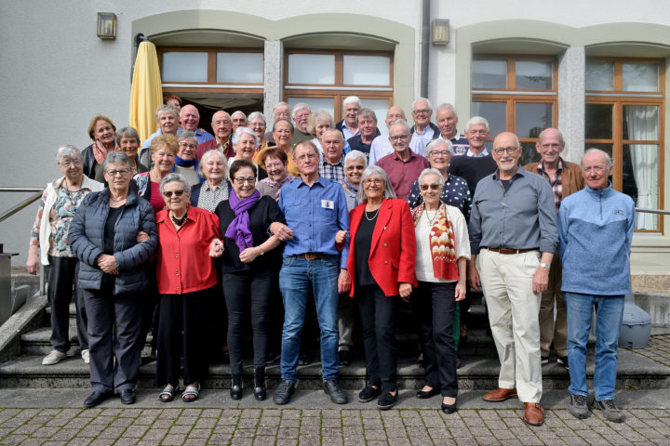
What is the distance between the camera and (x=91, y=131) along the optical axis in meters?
4.95

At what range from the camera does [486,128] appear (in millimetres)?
4723

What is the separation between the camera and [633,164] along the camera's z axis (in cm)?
820

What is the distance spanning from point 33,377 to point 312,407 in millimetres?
2298

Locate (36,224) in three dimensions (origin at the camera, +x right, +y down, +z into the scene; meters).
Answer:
(-2.50, 0.01, 4.32)

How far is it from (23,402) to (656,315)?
22.3ft

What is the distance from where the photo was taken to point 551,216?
3.64m

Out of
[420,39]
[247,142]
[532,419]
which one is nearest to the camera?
[532,419]

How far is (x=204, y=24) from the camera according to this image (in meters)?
7.29

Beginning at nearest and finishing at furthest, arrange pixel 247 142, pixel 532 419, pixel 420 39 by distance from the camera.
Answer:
pixel 532 419, pixel 247 142, pixel 420 39

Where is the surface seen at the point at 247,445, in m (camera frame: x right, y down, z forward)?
(-0.54, 1.37, 3.16)

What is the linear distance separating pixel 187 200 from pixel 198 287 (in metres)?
0.66

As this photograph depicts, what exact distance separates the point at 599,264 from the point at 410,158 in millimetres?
1686

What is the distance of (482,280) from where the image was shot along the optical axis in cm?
388

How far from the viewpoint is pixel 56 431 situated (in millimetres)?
3352

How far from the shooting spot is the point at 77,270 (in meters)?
4.14

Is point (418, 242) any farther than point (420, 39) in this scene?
No

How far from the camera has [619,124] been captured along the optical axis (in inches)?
319

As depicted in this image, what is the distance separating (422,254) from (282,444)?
163 cm

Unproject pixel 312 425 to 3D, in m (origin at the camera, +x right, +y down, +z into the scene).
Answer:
(-0.15, 1.37, 3.47)

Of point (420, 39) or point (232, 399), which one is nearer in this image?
point (232, 399)

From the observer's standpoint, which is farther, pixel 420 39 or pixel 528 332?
pixel 420 39

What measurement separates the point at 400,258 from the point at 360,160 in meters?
0.95
